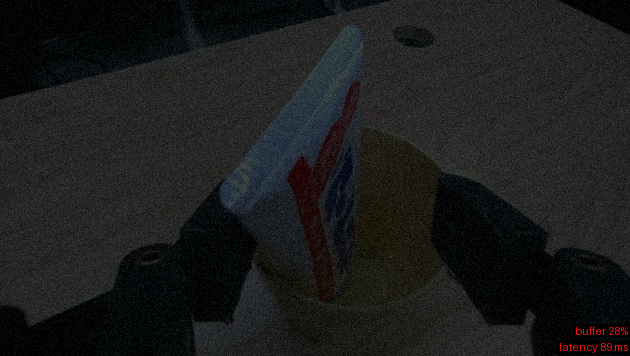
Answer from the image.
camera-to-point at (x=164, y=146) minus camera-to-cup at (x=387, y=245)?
2.8 in
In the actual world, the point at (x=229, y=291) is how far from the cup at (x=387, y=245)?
5.6 in
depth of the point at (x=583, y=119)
12.3 in
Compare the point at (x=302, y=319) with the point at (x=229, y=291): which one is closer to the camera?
the point at (x=229, y=291)
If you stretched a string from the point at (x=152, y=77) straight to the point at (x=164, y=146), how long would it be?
3.9 in
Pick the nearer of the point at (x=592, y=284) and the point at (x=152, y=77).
the point at (x=592, y=284)
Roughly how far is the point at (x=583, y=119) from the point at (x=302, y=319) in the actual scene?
13.5 in
